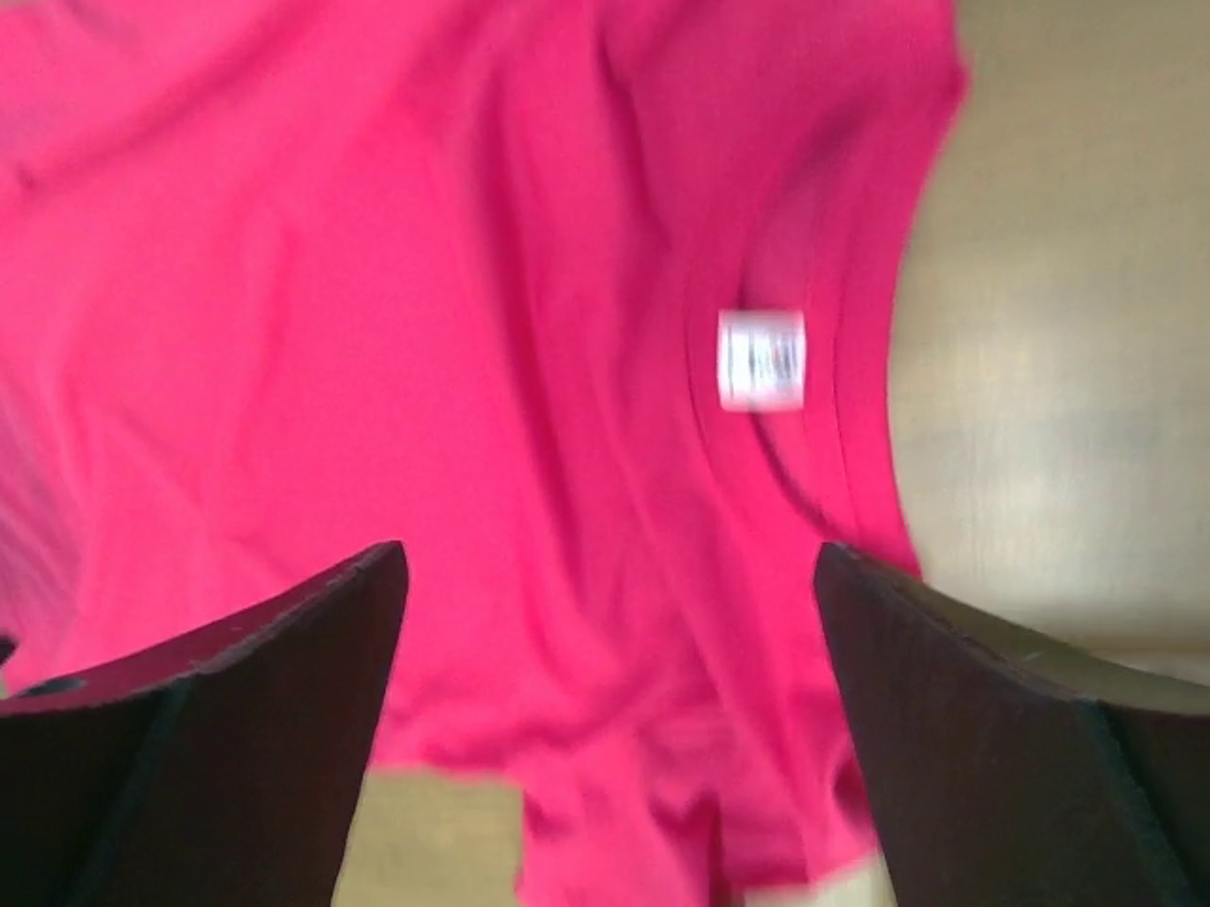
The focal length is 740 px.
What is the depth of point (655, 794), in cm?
32.8
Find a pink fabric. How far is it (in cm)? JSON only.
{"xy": [363, 273], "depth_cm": 31.9}
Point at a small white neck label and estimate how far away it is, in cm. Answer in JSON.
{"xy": [762, 344], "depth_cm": 26.9}
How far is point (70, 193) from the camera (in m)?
0.373
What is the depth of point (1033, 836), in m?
0.060
